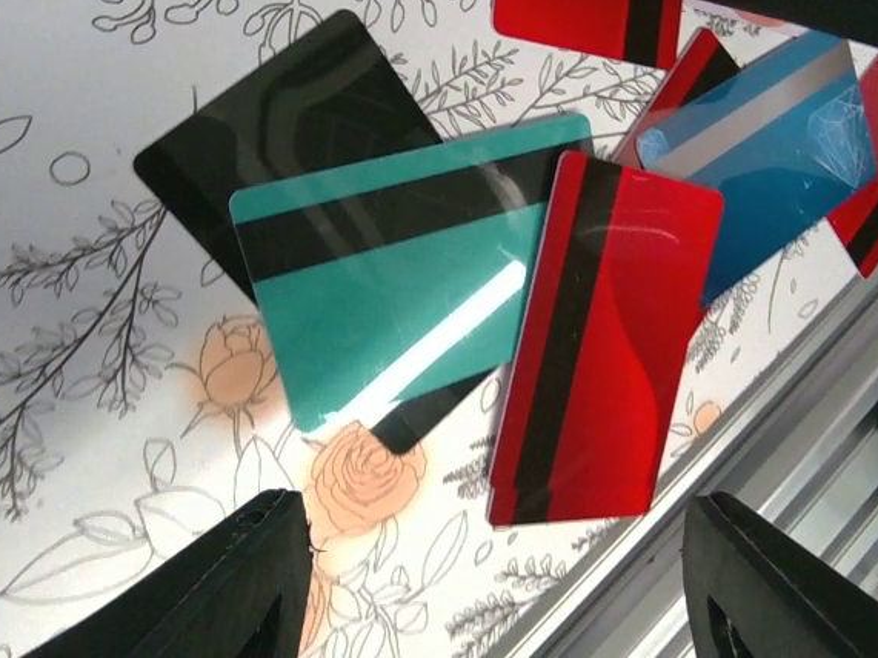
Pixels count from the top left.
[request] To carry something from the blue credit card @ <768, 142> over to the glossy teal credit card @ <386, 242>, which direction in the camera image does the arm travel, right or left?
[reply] Left.
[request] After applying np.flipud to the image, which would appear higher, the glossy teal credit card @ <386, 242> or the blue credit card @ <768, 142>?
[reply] The glossy teal credit card.
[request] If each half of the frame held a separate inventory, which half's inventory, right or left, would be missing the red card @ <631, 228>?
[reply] Left.
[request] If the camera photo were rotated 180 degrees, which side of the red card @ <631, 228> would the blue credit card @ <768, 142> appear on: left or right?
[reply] Left.
